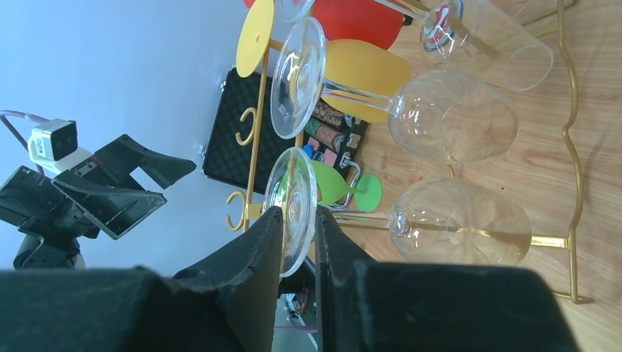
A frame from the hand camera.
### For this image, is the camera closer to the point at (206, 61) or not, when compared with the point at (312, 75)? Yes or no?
no

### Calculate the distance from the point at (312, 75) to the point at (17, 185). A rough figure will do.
46 centimetres

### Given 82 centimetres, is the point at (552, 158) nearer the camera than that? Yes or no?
yes

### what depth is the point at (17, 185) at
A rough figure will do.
41 centimetres

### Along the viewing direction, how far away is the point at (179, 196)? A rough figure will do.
86 centimetres

